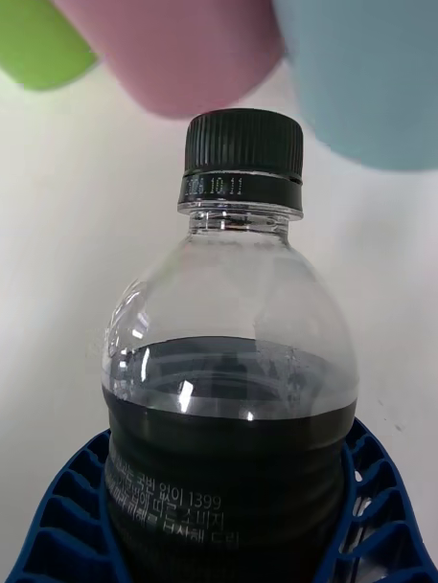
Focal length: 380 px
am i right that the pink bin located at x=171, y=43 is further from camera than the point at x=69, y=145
Nope
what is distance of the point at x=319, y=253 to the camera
24.1 cm
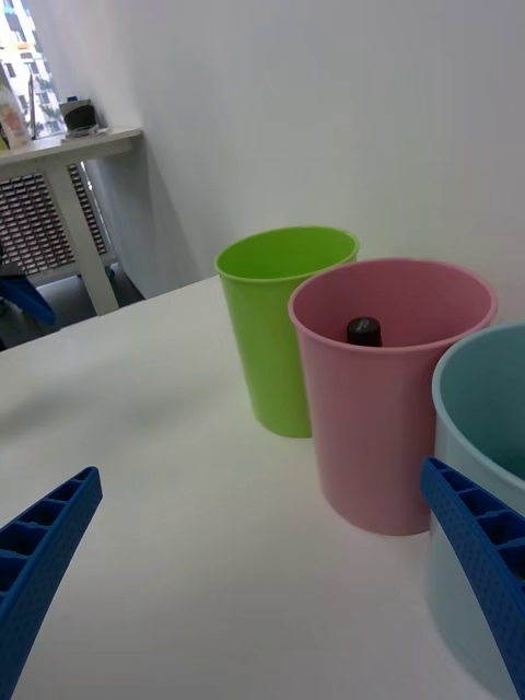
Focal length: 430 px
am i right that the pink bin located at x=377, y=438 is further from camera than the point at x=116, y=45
Nope
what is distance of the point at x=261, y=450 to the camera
56.2 cm
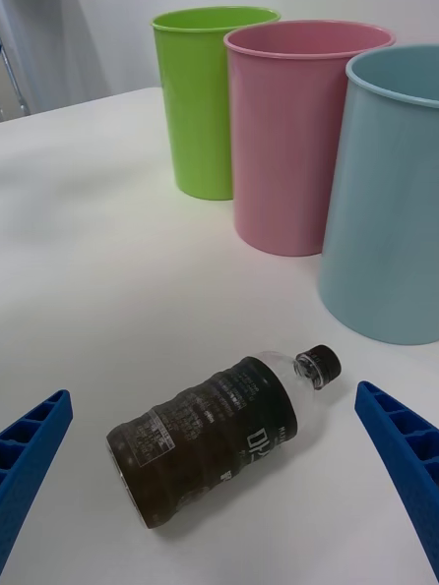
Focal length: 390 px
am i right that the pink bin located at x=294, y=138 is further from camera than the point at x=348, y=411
Yep
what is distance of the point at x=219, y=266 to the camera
48.3 cm
